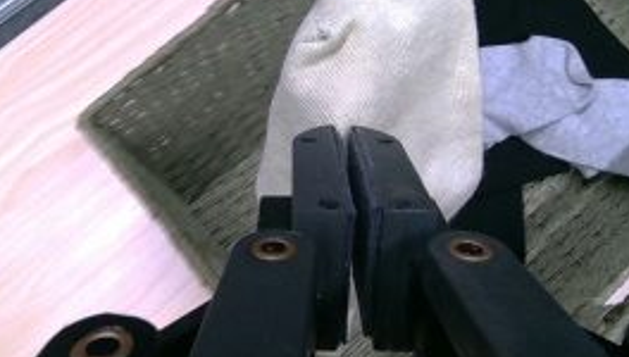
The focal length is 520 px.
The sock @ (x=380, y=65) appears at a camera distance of 5.4 inches.
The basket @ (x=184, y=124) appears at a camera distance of 14.0 inches.
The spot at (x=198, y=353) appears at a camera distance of 2.2 inches.
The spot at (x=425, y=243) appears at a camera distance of 3.4 inches.
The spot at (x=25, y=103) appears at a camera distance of 15.8 inches.
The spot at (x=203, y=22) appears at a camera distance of 11.2 inches.
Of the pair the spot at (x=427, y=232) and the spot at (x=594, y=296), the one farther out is the spot at (x=594, y=296).
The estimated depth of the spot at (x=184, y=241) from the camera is 10.1 inches.
